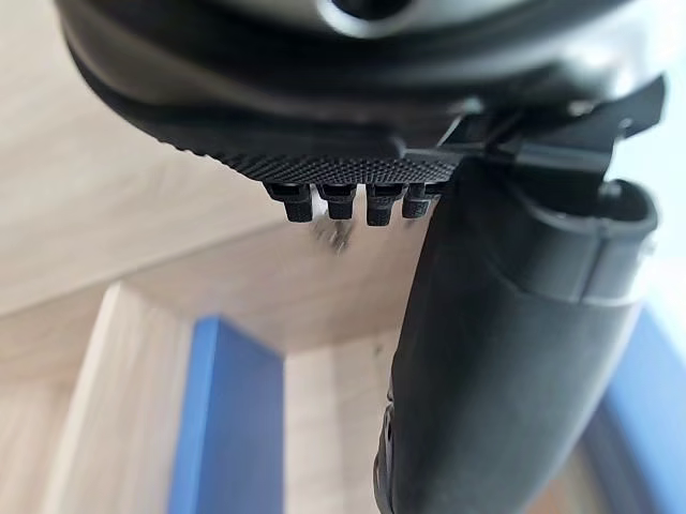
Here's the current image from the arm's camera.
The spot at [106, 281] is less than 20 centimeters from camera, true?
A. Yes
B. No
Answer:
B.
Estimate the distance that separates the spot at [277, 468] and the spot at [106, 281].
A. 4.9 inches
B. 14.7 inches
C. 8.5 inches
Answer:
B.
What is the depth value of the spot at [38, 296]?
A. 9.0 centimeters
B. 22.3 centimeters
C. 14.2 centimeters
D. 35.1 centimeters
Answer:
D.
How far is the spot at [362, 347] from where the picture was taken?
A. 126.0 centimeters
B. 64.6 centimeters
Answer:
B.
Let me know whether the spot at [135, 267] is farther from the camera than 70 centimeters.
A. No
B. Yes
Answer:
A.
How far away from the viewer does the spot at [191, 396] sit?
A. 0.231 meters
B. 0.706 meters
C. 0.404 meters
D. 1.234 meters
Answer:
C.
